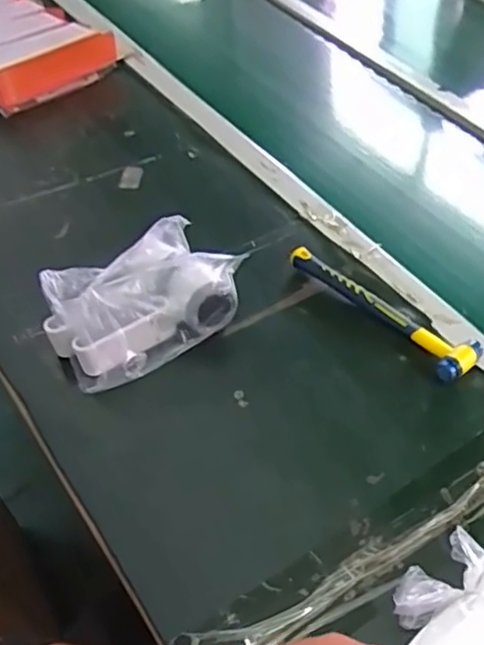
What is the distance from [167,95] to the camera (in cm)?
109.2

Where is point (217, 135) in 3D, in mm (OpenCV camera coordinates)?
(-30, -267, 1011)

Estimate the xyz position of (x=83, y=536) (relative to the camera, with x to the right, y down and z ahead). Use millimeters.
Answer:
(-349, 477, 1338)

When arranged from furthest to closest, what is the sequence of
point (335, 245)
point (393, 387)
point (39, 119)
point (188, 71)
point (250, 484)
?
1. point (188, 71)
2. point (39, 119)
3. point (335, 245)
4. point (393, 387)
5. point (250, 484)

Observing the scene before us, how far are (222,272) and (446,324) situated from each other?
0.830 feet

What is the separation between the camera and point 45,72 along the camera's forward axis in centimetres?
104.0

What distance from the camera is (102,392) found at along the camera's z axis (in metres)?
0.625

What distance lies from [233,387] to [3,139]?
568mm

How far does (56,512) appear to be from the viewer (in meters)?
1.393

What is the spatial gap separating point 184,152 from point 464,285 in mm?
429

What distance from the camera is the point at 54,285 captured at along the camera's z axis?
65.8 centimetres

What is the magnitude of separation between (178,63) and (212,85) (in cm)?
10.9

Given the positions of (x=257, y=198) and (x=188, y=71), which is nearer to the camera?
(x=257, y=198)

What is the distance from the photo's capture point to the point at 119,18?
1.466m

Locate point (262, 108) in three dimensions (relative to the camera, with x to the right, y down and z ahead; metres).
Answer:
(0.048, -0.387, 1.269)

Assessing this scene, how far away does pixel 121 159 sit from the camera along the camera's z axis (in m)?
0.921

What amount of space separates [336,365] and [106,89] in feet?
2.212

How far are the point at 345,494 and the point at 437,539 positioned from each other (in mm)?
93

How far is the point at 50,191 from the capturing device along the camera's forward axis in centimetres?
88.5

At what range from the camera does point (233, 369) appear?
0.640 metres

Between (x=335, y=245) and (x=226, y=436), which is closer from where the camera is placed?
(x=226, y=436)

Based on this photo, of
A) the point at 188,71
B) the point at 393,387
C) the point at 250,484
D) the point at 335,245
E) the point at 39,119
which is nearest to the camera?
the point at 250,484

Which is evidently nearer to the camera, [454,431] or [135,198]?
[454,431]
